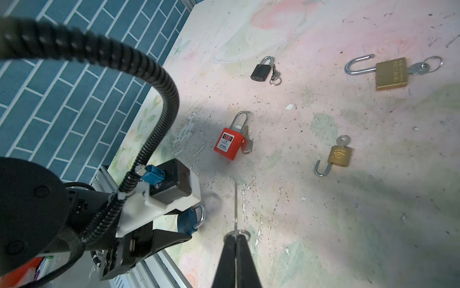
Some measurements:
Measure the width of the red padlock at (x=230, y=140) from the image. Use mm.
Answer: 42 millimetres, roughly.
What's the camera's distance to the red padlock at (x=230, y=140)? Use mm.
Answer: It's roughly 282 millimetres from the lens.
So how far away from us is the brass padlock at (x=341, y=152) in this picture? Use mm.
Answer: It's 196 millimetres away.
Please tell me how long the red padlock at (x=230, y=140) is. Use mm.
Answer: Maybe 95 millimetres.
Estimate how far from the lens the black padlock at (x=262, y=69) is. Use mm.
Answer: 315 millimetres or so.
